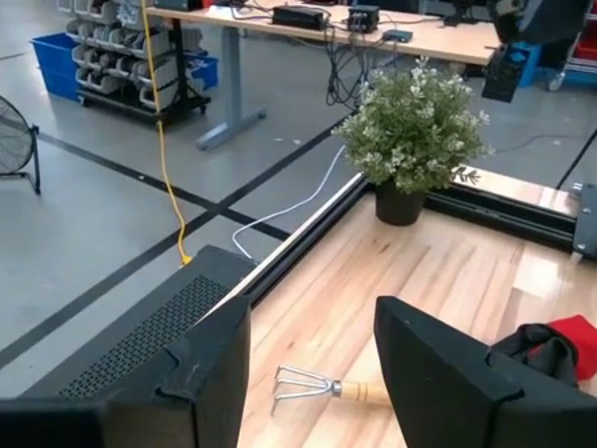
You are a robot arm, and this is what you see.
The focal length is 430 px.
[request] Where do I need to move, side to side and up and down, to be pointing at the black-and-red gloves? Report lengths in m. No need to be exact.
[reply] right 0.25 m, down 0.17 m
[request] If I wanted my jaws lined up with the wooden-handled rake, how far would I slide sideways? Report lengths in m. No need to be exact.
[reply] right 0.03 m
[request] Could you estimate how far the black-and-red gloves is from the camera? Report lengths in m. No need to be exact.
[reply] 0.39 m
